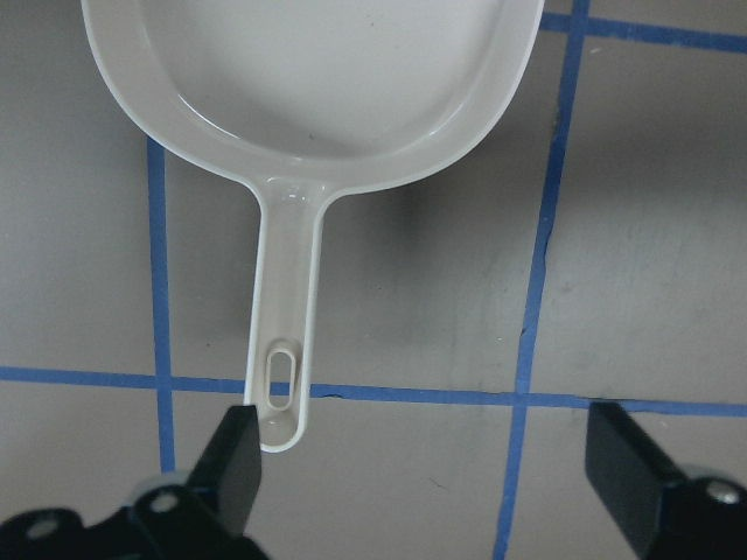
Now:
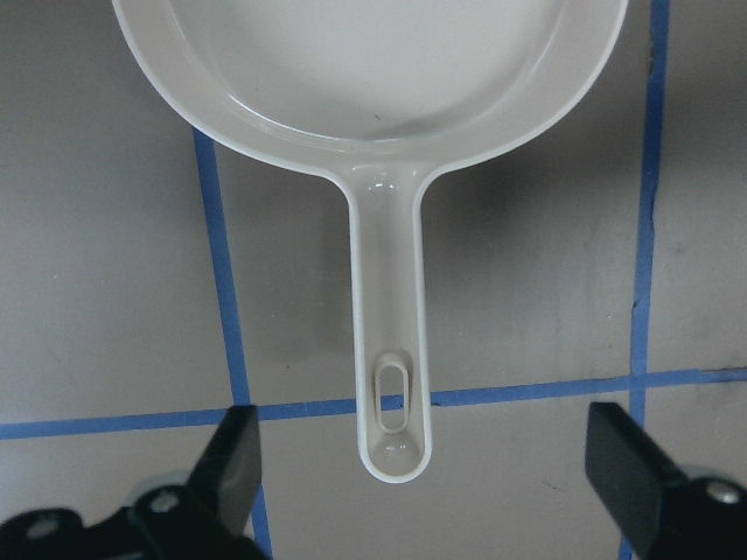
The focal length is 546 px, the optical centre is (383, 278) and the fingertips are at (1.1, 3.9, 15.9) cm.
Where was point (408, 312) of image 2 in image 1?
[303, 308]
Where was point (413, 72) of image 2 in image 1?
[345, 103]
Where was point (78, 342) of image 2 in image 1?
[20, 297]
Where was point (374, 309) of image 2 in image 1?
[272, 302]
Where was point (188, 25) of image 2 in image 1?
[154, 34]
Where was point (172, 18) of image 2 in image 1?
[138, 25]
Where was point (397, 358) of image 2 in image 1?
[289, 347]
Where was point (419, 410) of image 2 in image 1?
[299, 391]
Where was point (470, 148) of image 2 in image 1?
[374, 176]
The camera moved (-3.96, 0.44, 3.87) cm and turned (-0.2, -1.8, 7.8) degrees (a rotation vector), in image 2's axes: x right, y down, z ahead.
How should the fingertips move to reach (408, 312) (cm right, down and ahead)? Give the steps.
Match in image 1: (303, 308)
Lens distortion: small
Without the rotation = (303, 308) rotated by (0.2, 1.8, -7.8) degrees = (325, 315)
Parallax in x = 325 - 408 = -83 px
Pixels from centre = 325 - 383 = -58 px
Depth = (focal length × move right - pixels from centre × move ahead) / parallax = (546 × (-3.96) - (-58) × 3.87) / (-83) = (-2162.16 - (-224.46)) / (-83) = -1937.7 / (-83) = 23.3 cm
Right of the camera = (x - centre x) × depth / focal length = (408 - 383) × 23.3 / 546 = 1.1 cm
Down from the camera = (y - centre y) × depth / focal length = (312 - 278) × 23.3 / 546 = 1.5 cm
From the fingertips = (right, down, depth) - fingertips = (1.1, 1.5, 23.3) - (1.1, 3.9, 15.9) = (0.0, -2.4, 7.4) cm
If I closed now, would that point be between the fingertips? no
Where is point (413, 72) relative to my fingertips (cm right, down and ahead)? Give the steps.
Match in image 1: (345, 103)
Lens distortion: small
Without the rotation = (345, 103) rotated by (0.2, 1.8, -7.8) degrees = (339, 107)
Parallax in x = 339 - 413 = -74 px
Pixels from centre = 339 - 383 = -44 px
Depth = (focal length × move right - pixels from centre × move ahead) / parallax = (546 × (-3.96) - (-44) × 3.87) / (-74) = (-2162.16 - (-170.28)) / (-74) = -1991.88 / (-74) = 26.9 cm
Right of the camera = (x - centre x) × depth / focal length = (413 - 383) × 26.9 / 546 = 1.5 cm
Down from the camera = (y - centre y) × depth / focal length = (72 - 278) × 26.9 / 546 = -10.1 cm
From the fingertips = (right, down, depth) - fingertips = (1.5, -10.1, 26.9) - (1.1, 3.9, 15.9) = (0.4, -14.0, 11.0) cm
If I closed now, would that point be between the fingertips? no
